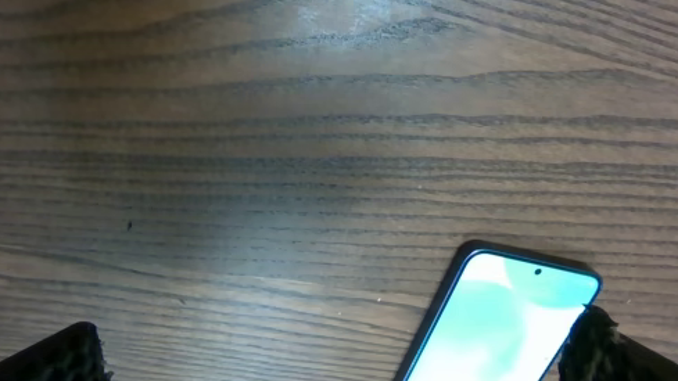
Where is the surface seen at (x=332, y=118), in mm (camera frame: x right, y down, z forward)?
(-3, -28, 173)

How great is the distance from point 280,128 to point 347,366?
128 millimetres

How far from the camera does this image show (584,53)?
0.179 meters

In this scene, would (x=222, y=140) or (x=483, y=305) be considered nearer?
(x=222, y=140)

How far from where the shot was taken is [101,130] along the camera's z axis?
0.160 metres

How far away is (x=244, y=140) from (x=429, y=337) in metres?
0.129

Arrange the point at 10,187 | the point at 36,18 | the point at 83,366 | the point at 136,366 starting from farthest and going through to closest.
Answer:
the point at 136,366 → the point at 10,187 → the point at 36,18 → the point at 83,366

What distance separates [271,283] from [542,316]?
0.437 feet

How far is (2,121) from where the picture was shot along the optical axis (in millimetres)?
153

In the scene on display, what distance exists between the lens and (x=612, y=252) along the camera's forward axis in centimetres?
22.5

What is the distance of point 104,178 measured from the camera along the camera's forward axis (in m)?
0.167

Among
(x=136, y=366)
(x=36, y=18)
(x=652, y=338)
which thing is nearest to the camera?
(x=36, y=18)

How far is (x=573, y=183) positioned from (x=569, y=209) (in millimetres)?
13

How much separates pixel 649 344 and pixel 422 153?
0.616 feet

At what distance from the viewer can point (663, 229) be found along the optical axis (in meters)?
0.224

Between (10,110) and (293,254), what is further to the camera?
(293,254)

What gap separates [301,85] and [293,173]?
0.035 metres

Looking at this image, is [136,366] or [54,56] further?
[136,366]

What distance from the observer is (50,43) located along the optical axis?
0.145 m

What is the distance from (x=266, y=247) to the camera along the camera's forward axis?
0.627 ft

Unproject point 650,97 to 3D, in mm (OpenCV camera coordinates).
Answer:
(131, -39, 192)

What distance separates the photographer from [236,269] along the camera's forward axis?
0.634ft

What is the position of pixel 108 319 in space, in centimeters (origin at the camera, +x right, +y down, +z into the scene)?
(-10.1, 5.7, 19.3)
